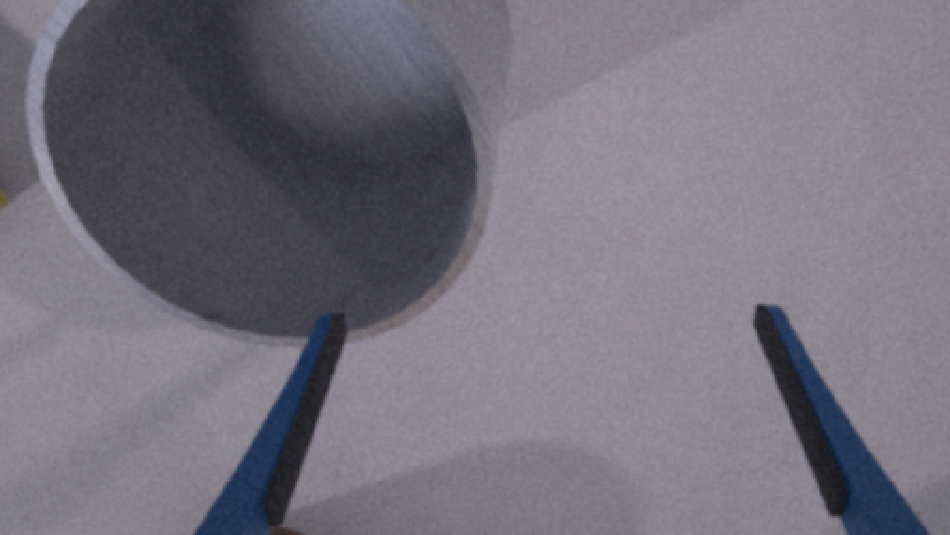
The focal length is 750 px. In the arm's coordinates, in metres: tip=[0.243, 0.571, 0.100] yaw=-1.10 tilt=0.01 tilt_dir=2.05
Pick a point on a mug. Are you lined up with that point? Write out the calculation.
Mug: pixel (263, 85)
Going straight down, the gripper lands at: (549, 83)
Offset right in the picture ≈ -0.087 m
Offset up in the picture ≈ 0.003 m
Picture right, in the arm's axes = (cos(yaw), sin(yaw)) = (cos(-1.10), sin(-1.10)) = (0.454, -0.891)
Picture up, in the arm's axes = (-sin(yaw), cos(yaw)) = (0.891, 0.454)
Move = offset right × picture right + offset up × picture up = -0.087 × (0.454, -0.891) + 0.003 × (0.891, 0.454) = (-0.037, 0.079) m
New position = tip + move = (0.243, 0.571) + (-0.037, 0.079) = (0.206, 0.650) m
Distance to move = √((-0.037)² + 0.079²) = 0.087 m
Lined up (within 0.02 m)? 0.087 ≥ 0.02, so no
